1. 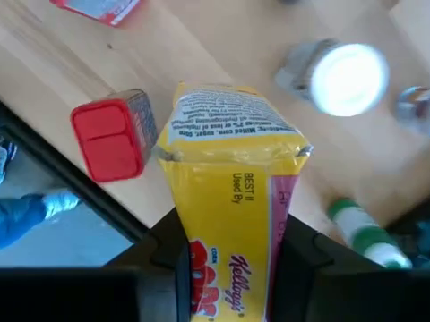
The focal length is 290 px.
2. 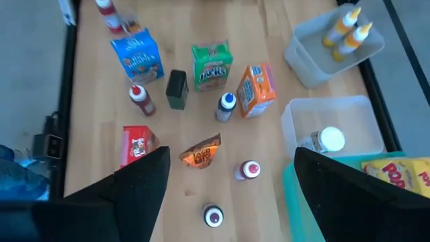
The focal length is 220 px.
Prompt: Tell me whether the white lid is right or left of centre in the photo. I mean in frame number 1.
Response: right

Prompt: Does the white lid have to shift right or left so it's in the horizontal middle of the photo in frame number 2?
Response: left

